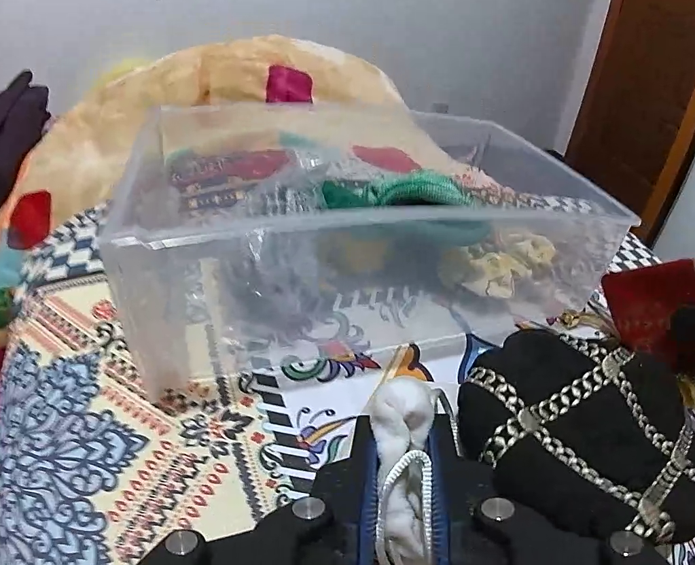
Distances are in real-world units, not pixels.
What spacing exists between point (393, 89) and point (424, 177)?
2.271 feet

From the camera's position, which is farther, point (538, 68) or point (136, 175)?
point (538, 68)

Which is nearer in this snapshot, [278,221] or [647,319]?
[278,221]

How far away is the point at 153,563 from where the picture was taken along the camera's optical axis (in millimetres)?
58

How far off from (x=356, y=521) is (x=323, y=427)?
0.284 ft

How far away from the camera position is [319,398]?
171 mm

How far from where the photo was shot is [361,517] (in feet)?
0.249

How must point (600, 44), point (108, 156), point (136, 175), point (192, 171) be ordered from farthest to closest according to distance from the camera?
1. point (600, 44)
2. point (108, 156)
3. point (192, 171)
4. point (136, 175)

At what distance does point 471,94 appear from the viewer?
1788mm

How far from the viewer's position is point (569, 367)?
125mm

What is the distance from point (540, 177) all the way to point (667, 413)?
19.8 centimetres

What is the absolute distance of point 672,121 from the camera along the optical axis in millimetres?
1395

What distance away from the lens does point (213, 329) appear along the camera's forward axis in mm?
152

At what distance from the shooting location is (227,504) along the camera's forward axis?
128mm

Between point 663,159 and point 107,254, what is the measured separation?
214.9 cm

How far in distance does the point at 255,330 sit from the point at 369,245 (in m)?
0.055

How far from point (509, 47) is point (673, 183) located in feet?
3.578

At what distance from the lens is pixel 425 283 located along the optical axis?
0.572 feet

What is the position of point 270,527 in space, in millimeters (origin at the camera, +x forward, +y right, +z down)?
(70, -16, 47)

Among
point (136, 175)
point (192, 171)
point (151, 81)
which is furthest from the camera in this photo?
point (151, 81)

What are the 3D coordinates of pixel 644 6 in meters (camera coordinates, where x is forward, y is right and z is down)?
(1.327, 1.369, -1.436)

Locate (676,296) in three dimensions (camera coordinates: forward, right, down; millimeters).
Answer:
(170, 172, 3)
